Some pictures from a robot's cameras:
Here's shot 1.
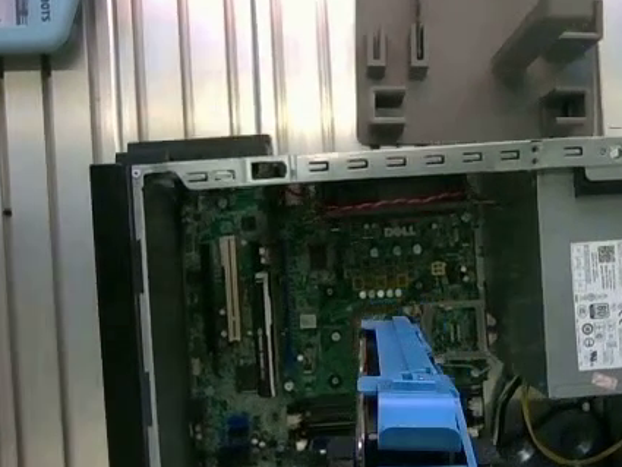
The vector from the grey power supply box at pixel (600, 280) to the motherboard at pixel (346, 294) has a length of 0.211 metres.
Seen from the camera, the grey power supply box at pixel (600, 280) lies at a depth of 0.335 metres.
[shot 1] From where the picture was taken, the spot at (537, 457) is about 0.470 metres away.
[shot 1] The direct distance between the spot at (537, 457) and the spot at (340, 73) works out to 0.370 metres.
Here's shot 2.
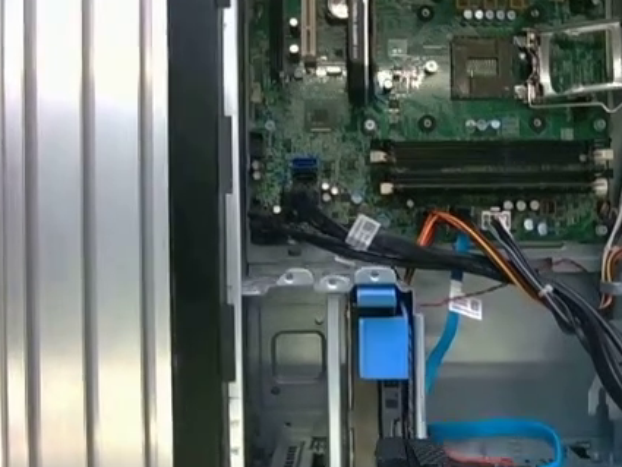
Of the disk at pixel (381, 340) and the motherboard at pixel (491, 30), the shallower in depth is the disk.
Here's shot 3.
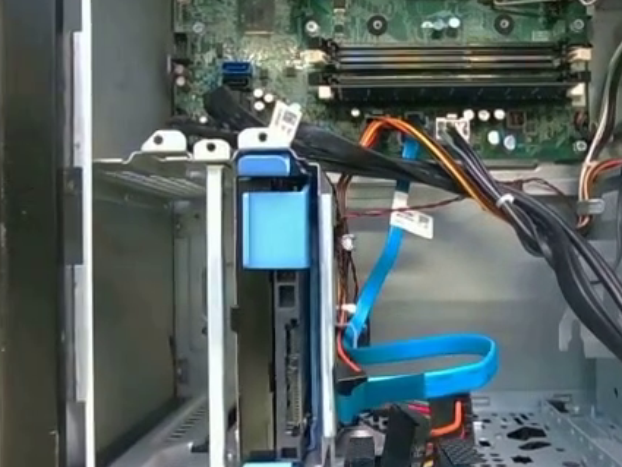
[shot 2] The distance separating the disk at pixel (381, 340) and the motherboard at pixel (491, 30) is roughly 0.248 metres.
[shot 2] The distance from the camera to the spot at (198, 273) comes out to 0.234 metres.
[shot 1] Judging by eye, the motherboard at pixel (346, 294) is 0.486 metres from the camera.
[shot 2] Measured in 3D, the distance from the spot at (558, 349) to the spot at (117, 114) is 0.350 metres.
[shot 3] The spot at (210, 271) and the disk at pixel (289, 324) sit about 0.033 metres from each other.
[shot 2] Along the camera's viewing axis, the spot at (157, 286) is 0.413 metres out.
